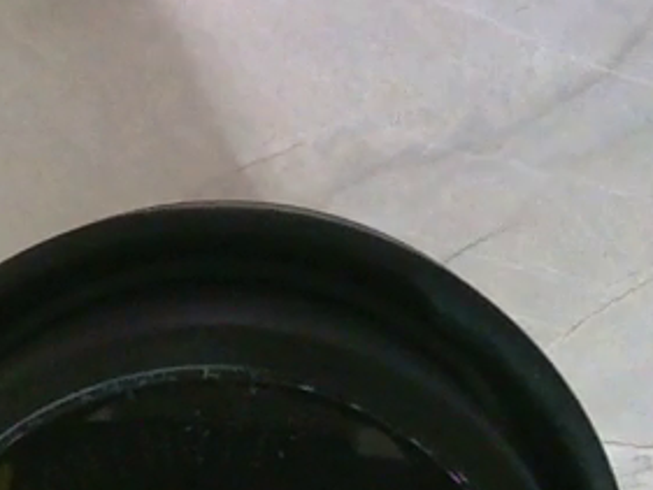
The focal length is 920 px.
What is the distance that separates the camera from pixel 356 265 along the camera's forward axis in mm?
93

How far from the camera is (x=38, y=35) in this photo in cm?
19.4

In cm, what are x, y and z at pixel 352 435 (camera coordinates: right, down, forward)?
(0.2, 1.7, 8.2)

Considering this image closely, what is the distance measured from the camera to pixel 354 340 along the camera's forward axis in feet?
0.277

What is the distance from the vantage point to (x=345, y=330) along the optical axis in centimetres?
8.5

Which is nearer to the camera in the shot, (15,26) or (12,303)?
(12,303)

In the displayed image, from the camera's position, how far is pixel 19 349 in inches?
3.36

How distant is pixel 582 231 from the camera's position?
207 mm

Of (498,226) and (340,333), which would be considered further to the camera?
(498,226)

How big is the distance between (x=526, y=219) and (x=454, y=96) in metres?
0.031

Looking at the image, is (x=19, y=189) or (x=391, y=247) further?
(x=19, y=189)

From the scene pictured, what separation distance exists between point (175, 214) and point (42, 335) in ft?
0.060

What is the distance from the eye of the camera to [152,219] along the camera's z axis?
9.3 centimetres

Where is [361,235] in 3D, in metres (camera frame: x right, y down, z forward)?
(0.003, -0.001, 0.094)

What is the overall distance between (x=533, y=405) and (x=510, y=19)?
12.7 centimetres

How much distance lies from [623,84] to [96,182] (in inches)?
4.47

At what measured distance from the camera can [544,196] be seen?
20.6 cm

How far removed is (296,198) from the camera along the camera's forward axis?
0.201 meters

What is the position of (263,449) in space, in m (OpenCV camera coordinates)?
(-0.006, 0.019, 0.082)
